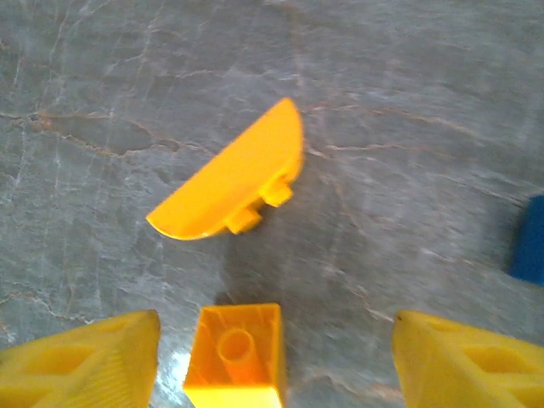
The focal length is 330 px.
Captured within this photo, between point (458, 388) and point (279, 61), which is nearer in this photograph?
point (458, 388)

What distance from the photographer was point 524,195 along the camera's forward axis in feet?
0.421

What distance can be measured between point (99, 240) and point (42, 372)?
9.0 centimetres

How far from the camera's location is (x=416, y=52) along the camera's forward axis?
0.451 feet

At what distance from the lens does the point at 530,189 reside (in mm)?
128

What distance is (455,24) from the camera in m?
0.136

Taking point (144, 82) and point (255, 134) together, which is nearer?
point (255, 134)

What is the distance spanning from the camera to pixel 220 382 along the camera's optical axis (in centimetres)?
10.9

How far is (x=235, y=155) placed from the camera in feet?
0.366

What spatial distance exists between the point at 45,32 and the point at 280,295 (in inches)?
6.59

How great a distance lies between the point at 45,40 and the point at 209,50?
83 mm

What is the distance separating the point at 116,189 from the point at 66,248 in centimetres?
3.6

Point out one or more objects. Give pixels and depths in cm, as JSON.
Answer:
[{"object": "square yellow lego", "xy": [234, 353], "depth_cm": 12.0}, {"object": "curved yellow lego", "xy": [229, 183], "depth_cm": 11.1}]

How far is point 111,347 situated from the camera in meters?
0.069

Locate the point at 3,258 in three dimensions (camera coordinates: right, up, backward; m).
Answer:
(-0.128, -0.027, -0.155)

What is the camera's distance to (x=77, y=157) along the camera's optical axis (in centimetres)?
15.3

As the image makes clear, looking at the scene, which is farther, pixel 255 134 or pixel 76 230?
pixel 76 230

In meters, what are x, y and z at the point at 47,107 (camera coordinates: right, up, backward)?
(-0.109, 0.045, -0.157)
